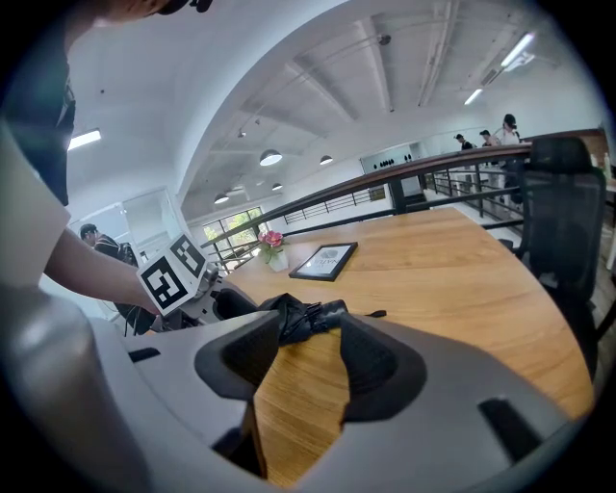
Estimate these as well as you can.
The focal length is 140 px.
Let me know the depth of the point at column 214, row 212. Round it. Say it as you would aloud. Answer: Four hundred fifty-one centimetres.
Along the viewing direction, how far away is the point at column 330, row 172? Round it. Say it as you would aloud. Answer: Five hundred sixty-five centimetres.
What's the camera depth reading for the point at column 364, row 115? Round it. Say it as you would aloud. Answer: Three hundred eighty-one centimetres.
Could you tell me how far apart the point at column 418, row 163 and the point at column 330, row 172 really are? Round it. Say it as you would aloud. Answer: Five hundred seventy centimetres.
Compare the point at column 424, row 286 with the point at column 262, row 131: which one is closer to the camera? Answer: The point at column 424, row 286.
